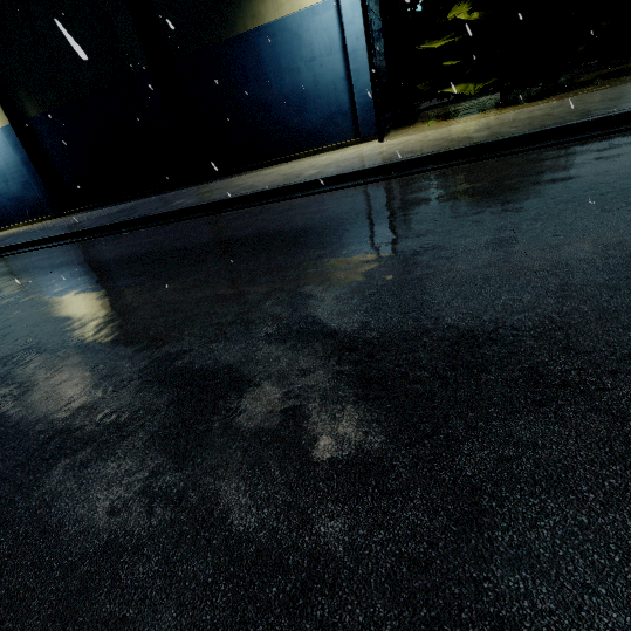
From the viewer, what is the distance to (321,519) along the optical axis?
1.70m

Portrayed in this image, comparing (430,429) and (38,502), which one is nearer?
(430,429)

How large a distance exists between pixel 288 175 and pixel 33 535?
11352 millimetres

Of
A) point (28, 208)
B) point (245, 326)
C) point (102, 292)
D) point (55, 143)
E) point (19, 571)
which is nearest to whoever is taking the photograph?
point (19, 571)

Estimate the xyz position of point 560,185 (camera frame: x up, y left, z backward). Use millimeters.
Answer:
(1755, -3339, -5369)

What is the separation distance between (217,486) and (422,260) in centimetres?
315

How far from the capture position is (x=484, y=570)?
4.53ft

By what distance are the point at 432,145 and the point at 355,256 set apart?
666 cm

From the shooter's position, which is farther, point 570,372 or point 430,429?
point 570,372

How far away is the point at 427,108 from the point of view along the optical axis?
28935 millimetres

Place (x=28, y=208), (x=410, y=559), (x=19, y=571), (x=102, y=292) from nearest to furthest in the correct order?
1. (x=410, y=559)
2. (x=19, y=571)
3. (x=102, y=292)
4. (x=28, y=208)

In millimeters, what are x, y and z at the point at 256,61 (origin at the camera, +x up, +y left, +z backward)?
(11095, 2607, -17135)

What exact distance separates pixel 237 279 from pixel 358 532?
3944 millimetres

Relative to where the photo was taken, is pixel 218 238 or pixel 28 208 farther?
pixel 28 208

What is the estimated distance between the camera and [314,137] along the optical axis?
18056mm

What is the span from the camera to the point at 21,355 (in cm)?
442

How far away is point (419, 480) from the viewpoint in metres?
1.78

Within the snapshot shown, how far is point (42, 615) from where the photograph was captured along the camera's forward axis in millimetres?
1563

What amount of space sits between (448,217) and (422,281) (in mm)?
2038

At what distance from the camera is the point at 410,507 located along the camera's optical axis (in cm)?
167

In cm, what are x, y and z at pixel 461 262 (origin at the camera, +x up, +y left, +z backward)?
(52, -147, -388)

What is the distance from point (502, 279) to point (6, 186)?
101 ft

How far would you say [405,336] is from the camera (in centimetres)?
291
